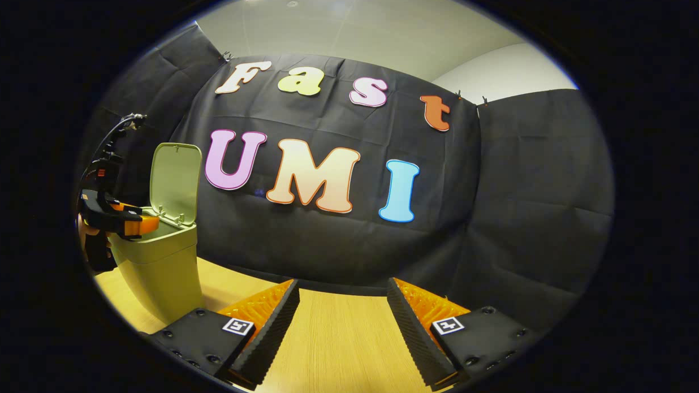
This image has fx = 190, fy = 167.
the point at (295, 349) vs the point at (311, 300) nearer camera ... The point at (295, 349)
the point at (310, 179) camera range ... 75.7 cm
lens-to-point at (318, 312) distance ... 47.9 cm
